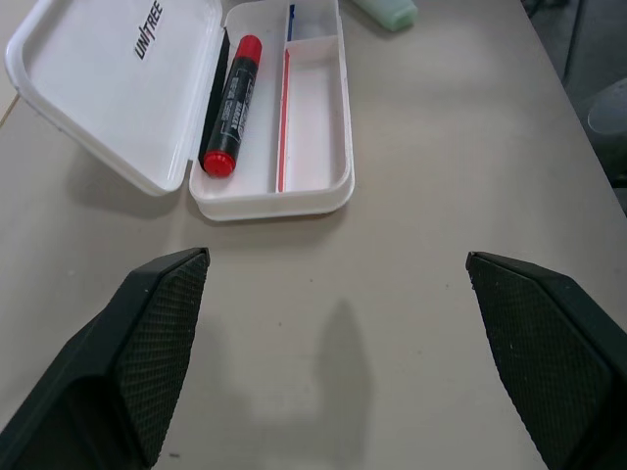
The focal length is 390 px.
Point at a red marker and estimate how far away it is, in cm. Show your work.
Pixel: (230, 109)
Opposite edges: (221, 102), (246, 110)
Size in pixels = √((246 - 221)² + (110 - 102)²) = 26 px
True size ≈ 1.5 cm
Depth = focal length · true size / size in pixels = 390 · 1.5 / 26 = 22.5 cm
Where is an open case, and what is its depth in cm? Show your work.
Pixel: (119, 88)
Opposite edges: (37, 110), (349, 110)
Size in pixels = 349 - 37 = 312 px
True size ≈ 14.8 cm
Depth = focal length · true size / size in pixels = 390 · 14.8 / 312 = 18.5 cm
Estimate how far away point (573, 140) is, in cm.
21.4
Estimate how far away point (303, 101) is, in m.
0.244
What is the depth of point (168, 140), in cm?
20.9
